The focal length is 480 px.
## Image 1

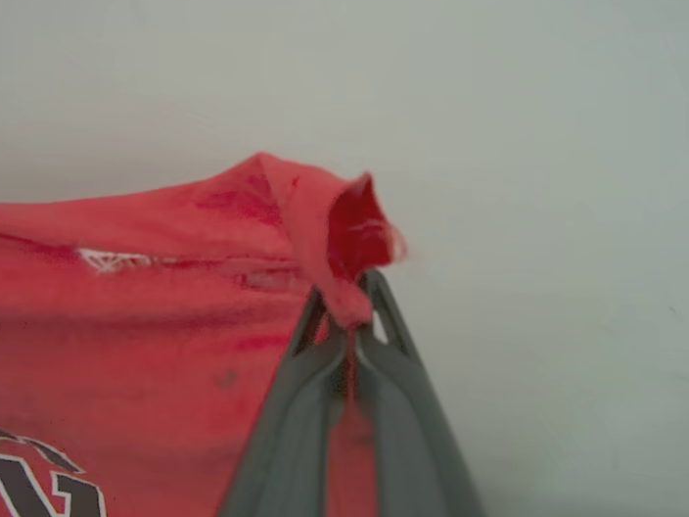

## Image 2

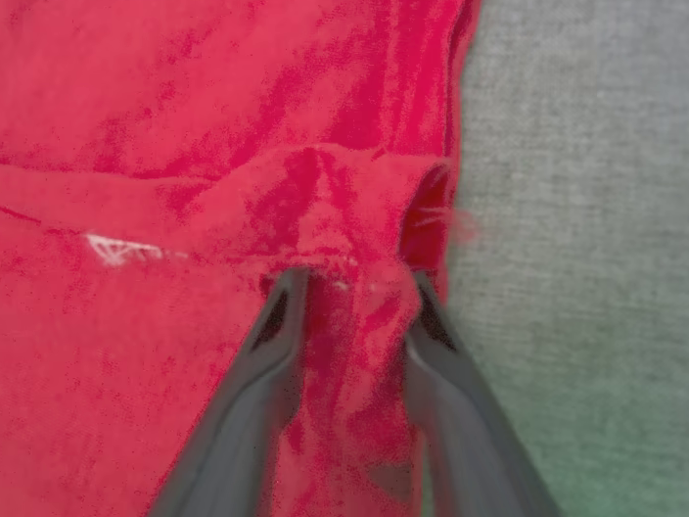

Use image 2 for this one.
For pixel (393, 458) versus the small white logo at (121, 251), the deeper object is the small white logo at (121, 251).
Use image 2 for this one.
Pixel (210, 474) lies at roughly 6.0 cm from the camera.
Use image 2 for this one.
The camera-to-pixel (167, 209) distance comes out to 10.9 cm.
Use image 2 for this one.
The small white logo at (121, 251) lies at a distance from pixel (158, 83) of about 4.3 cm.
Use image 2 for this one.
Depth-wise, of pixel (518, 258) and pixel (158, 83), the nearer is pixel (518, 258).
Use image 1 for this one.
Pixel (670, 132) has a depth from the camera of 21.9 cm.
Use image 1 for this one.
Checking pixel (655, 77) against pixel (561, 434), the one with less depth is pixel (655, 77).
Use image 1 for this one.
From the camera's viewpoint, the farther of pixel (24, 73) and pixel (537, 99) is pixel (24, 73).
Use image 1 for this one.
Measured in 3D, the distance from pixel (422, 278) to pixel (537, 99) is 11.6 cm.
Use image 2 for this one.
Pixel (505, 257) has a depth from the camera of 9.5 cm.
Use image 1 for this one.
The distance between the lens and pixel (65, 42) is 24.3 cm.
